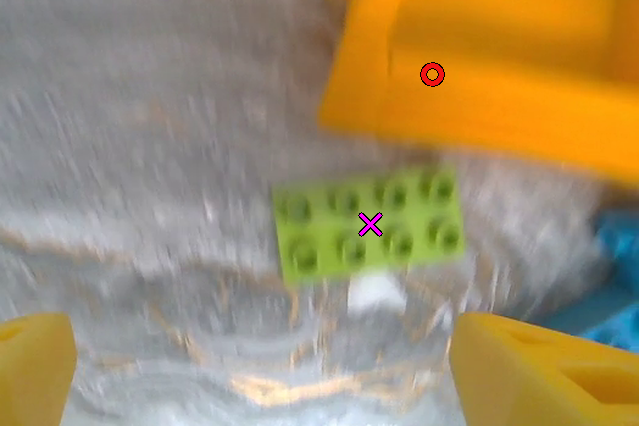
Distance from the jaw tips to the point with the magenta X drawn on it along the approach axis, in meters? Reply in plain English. Moving straight along its axis, the tool tip reaches the level of the point with the magenta X drawn on it after 0.067m.
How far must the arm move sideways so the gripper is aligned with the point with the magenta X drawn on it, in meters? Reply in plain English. To line the gripper up with the point with the magenta X drawn on it, it needs to move 0.037m right.
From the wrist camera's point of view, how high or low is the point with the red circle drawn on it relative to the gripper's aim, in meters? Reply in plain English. To bring the jaws onto the point with the red circle drawn on it vertically in the wrist view, the gripper should travel 0.037m up.
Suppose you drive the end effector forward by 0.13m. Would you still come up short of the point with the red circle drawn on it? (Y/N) N.
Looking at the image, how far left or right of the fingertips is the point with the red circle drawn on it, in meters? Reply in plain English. The lateral offset of the point with the red circle drawn on it from the gripper fingertips is 0.045m right.
